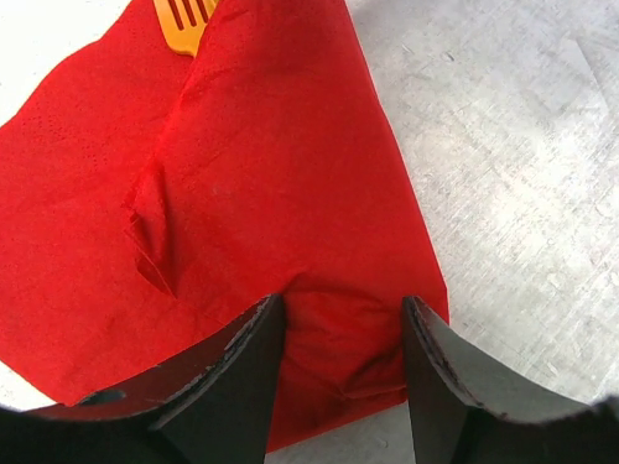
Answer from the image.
Check the distance from my fingertips to the fork at (182,27). Answer: about 11.4 centimetres
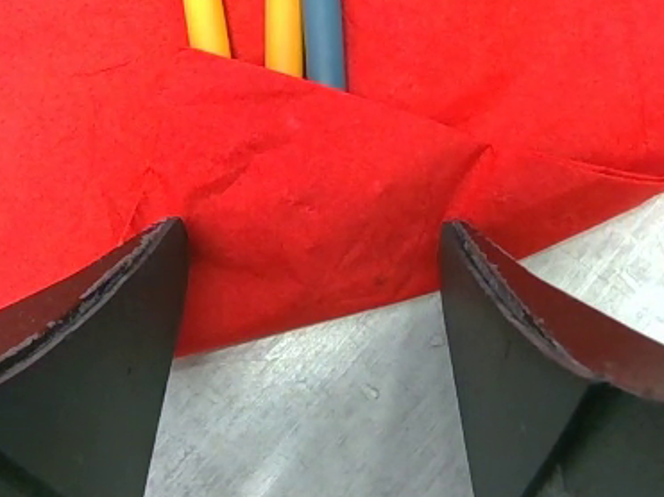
Check the distance from my fingertips to the spoon at (280,54). Answer: about 4.0 centimetres
